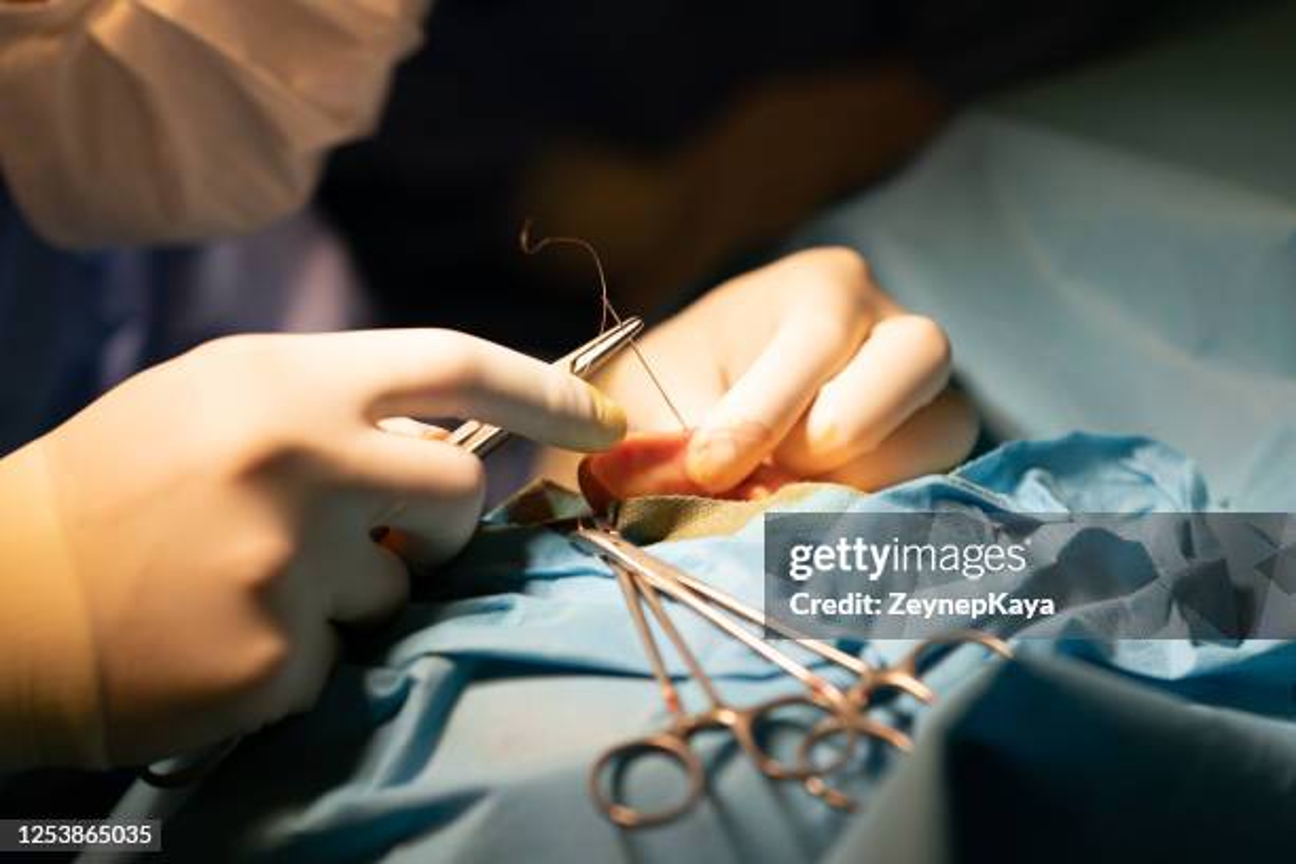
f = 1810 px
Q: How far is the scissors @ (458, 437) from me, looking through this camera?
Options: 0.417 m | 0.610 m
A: 0.417 m
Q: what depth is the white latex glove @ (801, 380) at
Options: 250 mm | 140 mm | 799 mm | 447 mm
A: 447 mm
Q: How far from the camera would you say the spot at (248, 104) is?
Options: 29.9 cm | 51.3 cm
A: 51.3 cm
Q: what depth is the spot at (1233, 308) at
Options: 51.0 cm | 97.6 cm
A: 51.0 cm
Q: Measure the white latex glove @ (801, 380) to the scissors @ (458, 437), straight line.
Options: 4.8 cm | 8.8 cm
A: 8.8 cm
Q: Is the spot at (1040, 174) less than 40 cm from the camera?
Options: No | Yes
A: No
